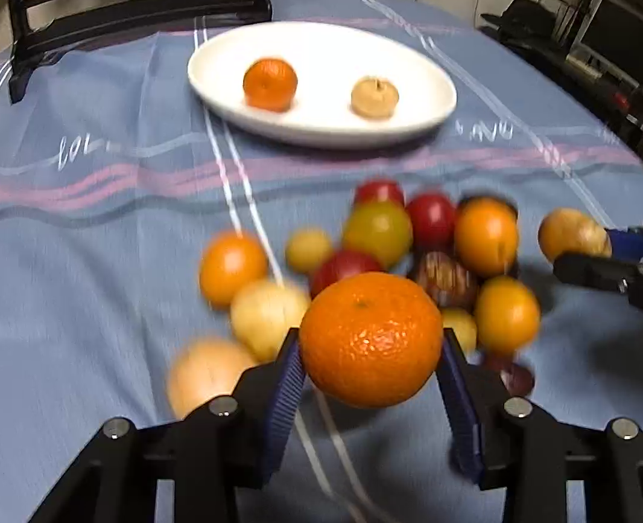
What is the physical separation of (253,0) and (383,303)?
486mm

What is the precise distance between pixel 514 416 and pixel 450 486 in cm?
10.4

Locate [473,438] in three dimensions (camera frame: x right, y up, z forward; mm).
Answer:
(31, -38, 68)

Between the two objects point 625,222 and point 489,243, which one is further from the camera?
point 625,222

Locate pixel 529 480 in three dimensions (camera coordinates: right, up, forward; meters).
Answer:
(0.035, -0.039, 0.049)

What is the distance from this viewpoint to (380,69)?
37.3 centimetres

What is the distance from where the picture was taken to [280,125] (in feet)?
0.787

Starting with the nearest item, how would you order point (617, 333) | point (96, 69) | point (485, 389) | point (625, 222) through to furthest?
point (485, 389) → point (617, 333) → point (625, 222) → point (96, 69)

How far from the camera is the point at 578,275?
6.01 inches

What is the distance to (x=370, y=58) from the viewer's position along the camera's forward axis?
0.381 meters

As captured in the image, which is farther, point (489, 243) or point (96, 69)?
point (96, 69)

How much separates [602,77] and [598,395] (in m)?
1.263

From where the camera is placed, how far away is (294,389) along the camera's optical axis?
0.101 meters

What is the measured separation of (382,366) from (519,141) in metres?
0.328

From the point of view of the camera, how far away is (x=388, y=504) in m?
0.134

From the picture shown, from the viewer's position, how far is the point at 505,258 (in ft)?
0.579

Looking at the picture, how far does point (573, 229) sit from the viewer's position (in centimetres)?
15.9
